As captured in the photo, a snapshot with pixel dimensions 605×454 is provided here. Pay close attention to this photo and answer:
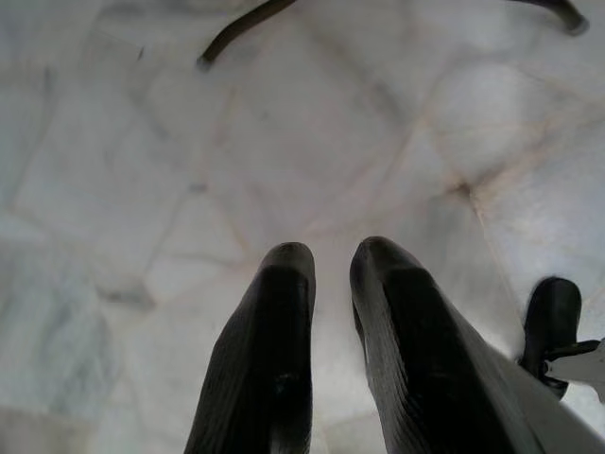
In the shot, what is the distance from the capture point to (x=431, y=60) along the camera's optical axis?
2.168ft

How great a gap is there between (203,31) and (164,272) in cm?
51.4

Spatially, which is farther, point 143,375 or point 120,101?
point 120,101

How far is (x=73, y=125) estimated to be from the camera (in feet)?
2.76

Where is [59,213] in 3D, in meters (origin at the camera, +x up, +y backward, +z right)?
(0.027, -0.815, -0.523)

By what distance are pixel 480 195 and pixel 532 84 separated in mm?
206

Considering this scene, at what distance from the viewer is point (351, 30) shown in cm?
70.0

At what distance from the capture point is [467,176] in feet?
2.10

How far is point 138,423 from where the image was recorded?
692mm

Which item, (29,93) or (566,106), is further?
(29,93)

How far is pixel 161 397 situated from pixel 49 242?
1.327 ft

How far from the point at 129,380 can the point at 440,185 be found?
0.65m

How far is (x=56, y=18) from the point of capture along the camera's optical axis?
84.6cm

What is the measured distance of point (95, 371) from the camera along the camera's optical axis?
0.71 meters

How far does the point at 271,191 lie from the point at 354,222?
0.506 feet

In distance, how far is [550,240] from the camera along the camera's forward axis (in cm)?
62.2

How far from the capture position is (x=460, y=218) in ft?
2.10

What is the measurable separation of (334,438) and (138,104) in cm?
75.8

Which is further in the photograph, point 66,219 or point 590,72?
point 66,219

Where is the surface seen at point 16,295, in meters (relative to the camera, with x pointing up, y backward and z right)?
(-0.141, -0.780, -0.587)

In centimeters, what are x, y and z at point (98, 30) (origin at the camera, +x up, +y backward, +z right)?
(42.9, -84.1, -45.3)
